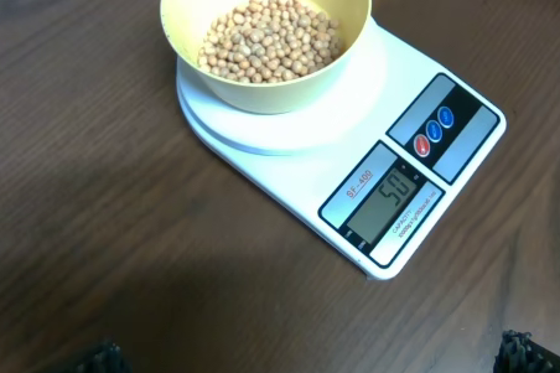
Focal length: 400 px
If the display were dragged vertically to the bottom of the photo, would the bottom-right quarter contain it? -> Yes
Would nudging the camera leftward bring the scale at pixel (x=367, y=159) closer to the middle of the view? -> No
